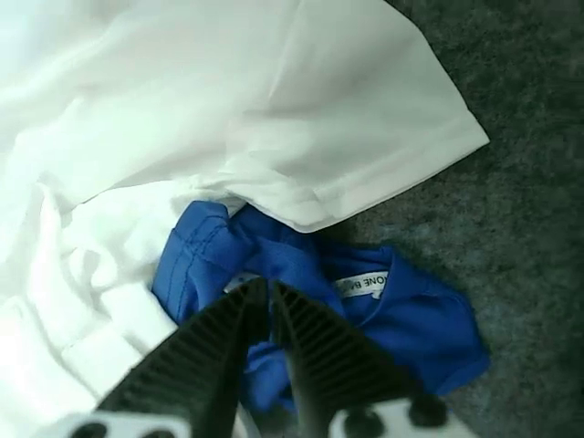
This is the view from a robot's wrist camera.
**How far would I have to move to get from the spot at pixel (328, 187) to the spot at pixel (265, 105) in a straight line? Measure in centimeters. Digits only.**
4.3

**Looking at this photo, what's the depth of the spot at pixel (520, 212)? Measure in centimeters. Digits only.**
19.5

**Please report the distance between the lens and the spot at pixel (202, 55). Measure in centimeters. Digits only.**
16.3

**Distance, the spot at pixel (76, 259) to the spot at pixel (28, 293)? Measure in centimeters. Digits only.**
2.3

